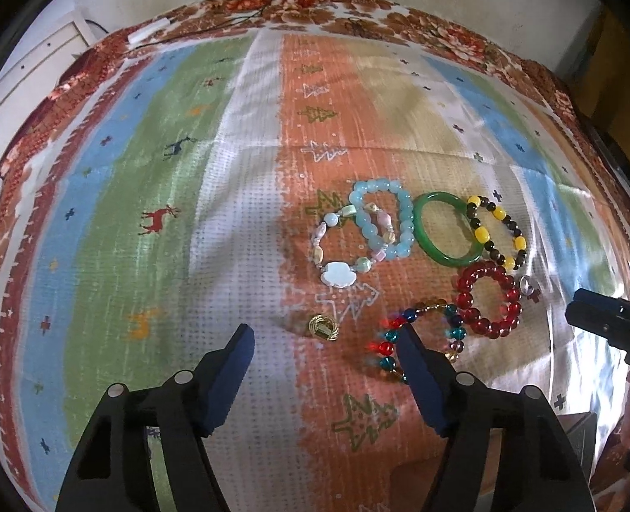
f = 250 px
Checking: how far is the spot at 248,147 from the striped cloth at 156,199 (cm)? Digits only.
9.4

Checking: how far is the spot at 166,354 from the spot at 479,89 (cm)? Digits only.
66.9

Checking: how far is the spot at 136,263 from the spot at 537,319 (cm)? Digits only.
33.9

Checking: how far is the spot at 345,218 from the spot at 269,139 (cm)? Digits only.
11.2

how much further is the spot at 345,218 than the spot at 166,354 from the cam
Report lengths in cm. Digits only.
5.9

